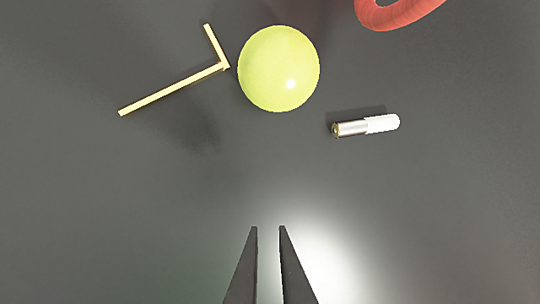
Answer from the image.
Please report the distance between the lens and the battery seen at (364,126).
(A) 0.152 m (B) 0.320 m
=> A
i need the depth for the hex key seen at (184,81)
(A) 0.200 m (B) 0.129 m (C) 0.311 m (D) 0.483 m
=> B
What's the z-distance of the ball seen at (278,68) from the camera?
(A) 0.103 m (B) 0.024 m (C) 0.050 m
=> A
